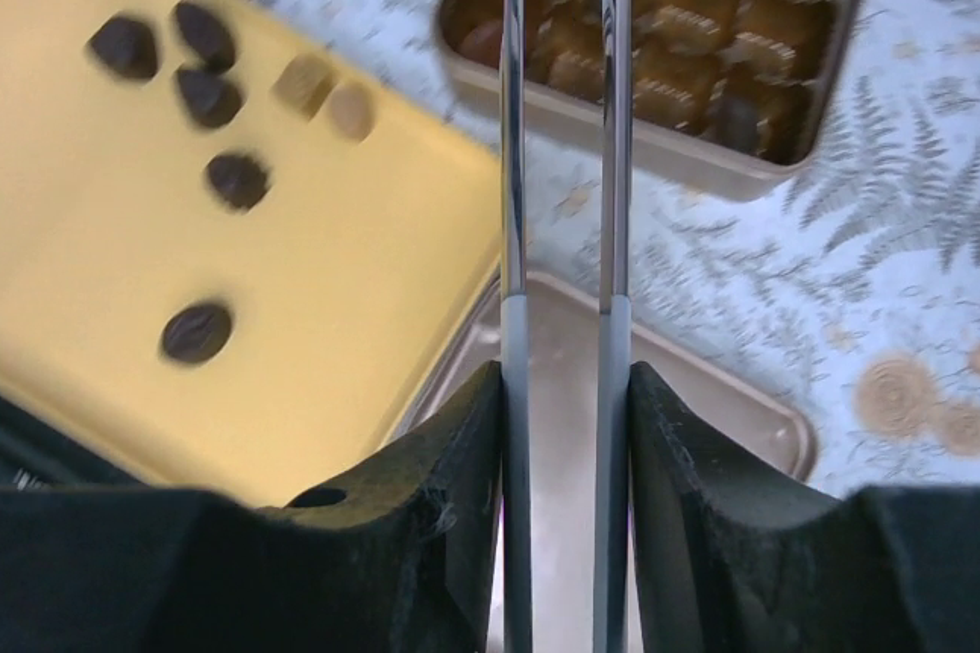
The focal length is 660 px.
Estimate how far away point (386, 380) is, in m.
0.329
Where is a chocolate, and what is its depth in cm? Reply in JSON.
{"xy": [122, 44], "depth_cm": 31.9}
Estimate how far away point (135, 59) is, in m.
0.322
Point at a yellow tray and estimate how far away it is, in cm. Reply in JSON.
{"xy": [82, 236], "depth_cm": 32.7}
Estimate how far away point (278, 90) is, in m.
0.322
